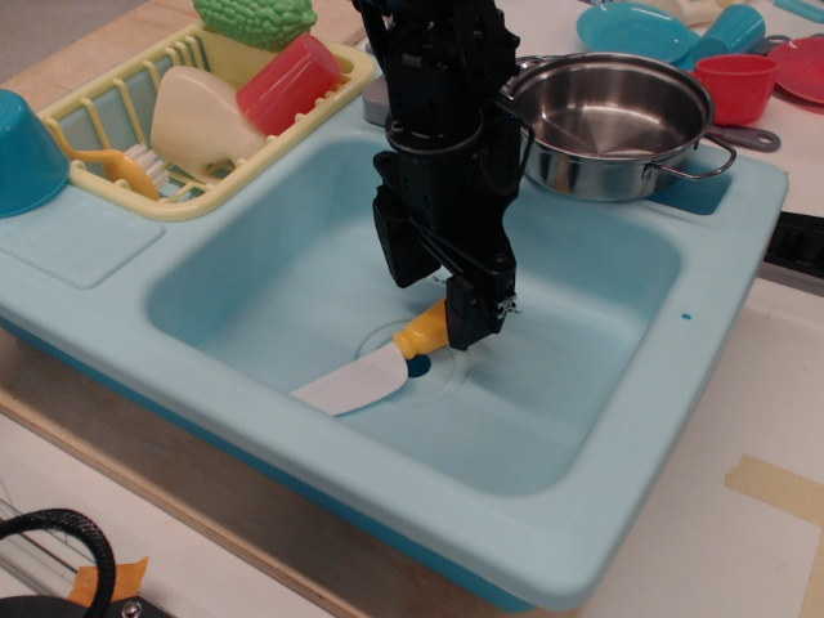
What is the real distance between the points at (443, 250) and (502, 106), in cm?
7.0
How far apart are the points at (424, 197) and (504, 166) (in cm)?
3.8
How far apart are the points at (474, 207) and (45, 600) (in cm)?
22.4
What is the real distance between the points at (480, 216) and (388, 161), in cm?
6.1
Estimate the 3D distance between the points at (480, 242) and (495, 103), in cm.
5.8
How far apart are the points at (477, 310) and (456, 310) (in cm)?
0.9
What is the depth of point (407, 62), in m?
0.291
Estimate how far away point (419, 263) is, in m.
0.407
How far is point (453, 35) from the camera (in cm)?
29.6
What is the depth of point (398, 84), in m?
0.301
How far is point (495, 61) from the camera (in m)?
0.298
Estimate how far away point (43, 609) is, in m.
0.268
